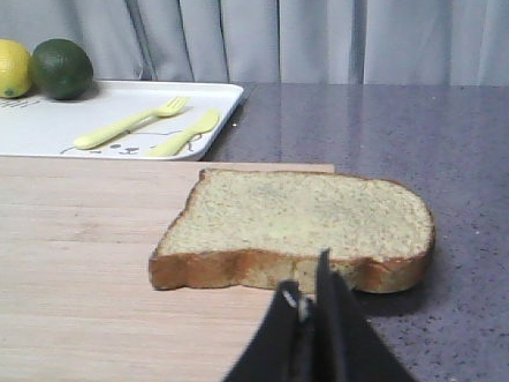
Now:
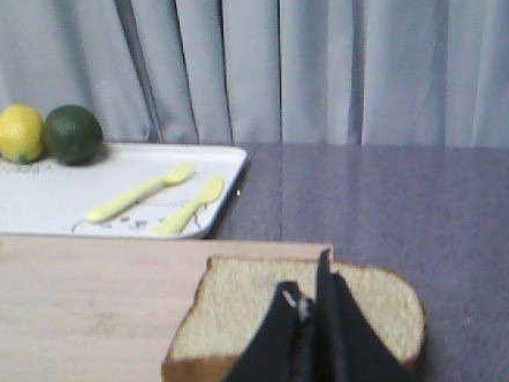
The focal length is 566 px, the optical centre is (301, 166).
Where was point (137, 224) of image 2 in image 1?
[128, 150]
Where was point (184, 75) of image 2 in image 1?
[178, 12]
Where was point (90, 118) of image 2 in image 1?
[80, 52]
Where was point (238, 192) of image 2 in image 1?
[235, 123]
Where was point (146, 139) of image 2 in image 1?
[139, 77]
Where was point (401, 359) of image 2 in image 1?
[408, 255]
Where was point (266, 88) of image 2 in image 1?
[264, 24]
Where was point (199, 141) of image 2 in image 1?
[195, 80]
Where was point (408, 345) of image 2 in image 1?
[414, 245]
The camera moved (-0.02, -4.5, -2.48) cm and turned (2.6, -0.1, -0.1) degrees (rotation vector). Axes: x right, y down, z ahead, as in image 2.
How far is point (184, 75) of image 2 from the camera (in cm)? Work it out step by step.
Same point in image 1: (178, 12)
Lens distortion: small
Corrected for the turn = (178, 12) rotated by (-2.6, 0.1, 0.1) degrees = (181, 39)
Parallax in y = 39 − 75 = -36 px
Pixels from centre = 39 − 166 = -127 px
Depth = (focal length × move down − pixels from centre × move ahead) ÷ parallax = (566 × (-4.5) − (-127) × (-2.48)) ÷ (-36) = (-2547 − 314.96) ÷ (-36) = -2861.96 ÷ (-36) = 79.5 cm
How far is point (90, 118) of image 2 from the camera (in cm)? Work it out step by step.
Same point in image 1: (80, 52)
Lens distortion: small
Corrected for the turn = (80, 52) rotated by (-2.6, 0.1, 0.1) degrees = (83, 78)
Parallax in y = 78 − 118 = -40 px
Pixels from centre = 78 − 166 = -88 px
Depth = (focal length × move down − pixels from centre × move ahead) ÷ parallax = (566 × (-4.5) − (-88) × (-2.48)) ÷ (-40) = (-2547 − 218.24) ÷ (-40) = -2765.24 ÷ (-40) = 69.1 cm
